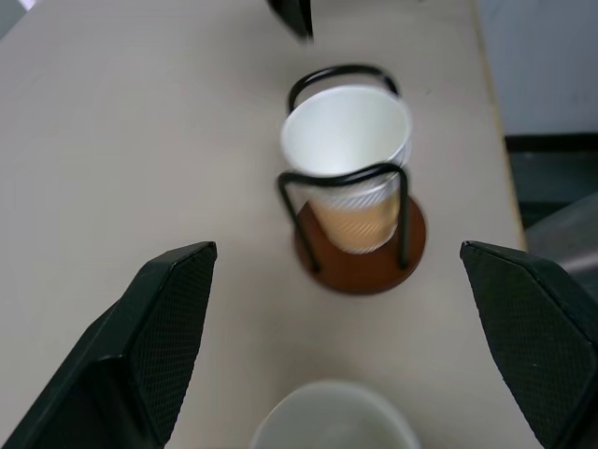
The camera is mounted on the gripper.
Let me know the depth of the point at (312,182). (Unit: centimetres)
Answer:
19.4 cm
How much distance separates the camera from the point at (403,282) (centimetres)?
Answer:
27.2 cm
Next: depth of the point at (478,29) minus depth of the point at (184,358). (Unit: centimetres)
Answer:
31.1 cm
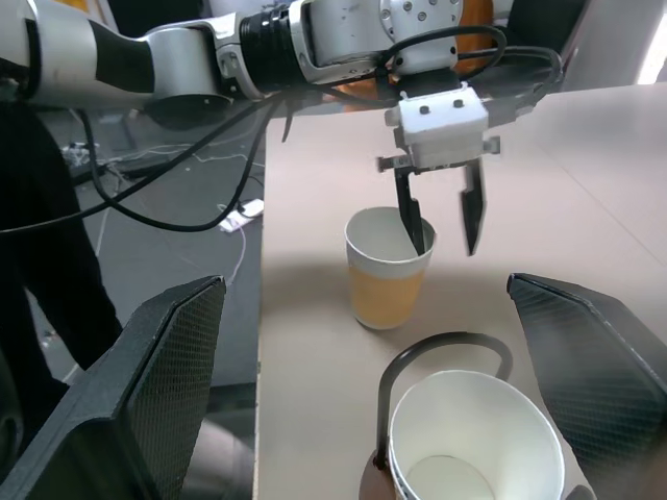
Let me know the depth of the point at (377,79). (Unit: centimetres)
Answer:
29.9 cm
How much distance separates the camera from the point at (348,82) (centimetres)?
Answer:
31.3 cm
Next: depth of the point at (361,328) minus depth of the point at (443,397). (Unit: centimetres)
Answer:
13.6 cm
